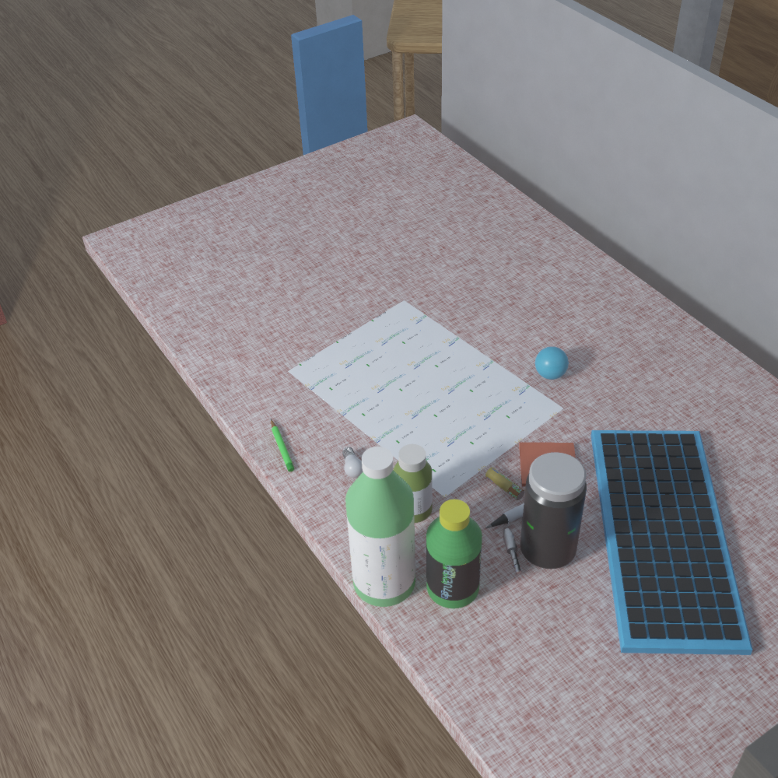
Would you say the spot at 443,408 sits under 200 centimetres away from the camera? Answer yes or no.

yes

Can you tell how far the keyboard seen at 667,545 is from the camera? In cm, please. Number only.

112

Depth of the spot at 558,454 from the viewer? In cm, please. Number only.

107

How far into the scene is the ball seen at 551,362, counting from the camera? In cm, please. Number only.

131

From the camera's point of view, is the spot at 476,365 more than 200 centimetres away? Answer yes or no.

no

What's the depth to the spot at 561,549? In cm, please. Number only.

110

